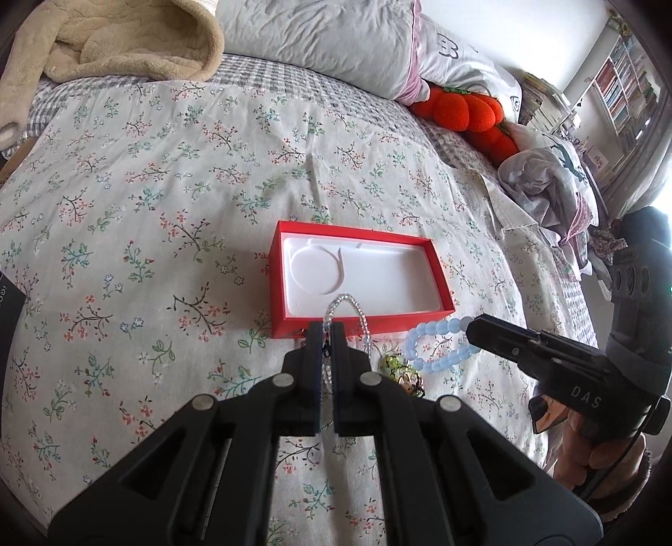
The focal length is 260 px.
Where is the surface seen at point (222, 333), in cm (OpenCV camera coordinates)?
(-8.9, 6.1, 21.0)

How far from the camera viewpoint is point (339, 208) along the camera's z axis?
334 millimetres

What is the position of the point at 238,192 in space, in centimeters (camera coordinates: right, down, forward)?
(-10.5, -8.8, 29.5)

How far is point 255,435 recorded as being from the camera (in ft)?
0.178

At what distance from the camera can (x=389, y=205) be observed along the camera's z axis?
0.392m

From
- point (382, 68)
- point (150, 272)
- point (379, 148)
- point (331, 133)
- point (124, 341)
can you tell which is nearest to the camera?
point (124, 341)

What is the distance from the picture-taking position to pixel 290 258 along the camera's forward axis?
0.761ft

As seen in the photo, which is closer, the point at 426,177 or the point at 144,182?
the point at 144,182

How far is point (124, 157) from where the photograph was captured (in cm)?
25.7

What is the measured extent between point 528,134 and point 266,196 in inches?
37.21

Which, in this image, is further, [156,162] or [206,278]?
[156,162]

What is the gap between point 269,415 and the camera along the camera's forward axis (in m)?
0.062

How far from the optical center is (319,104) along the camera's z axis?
429mm

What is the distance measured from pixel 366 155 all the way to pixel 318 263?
11.14 inches

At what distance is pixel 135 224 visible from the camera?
0.727 feet

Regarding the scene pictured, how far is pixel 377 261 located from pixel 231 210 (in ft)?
0.558

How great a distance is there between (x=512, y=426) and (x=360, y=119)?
608mm
